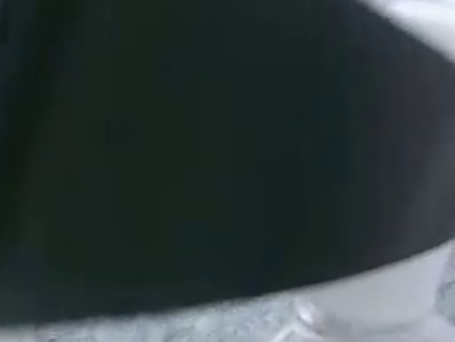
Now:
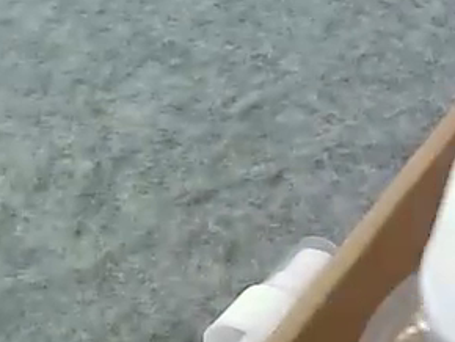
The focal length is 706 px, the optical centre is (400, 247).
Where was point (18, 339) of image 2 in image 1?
out of view
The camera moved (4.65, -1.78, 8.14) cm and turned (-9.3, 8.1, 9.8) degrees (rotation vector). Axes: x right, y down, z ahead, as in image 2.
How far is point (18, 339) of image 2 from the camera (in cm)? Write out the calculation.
Same point in image 1: out of view, so can't triangulate
Depth ≈ 19.7 cm
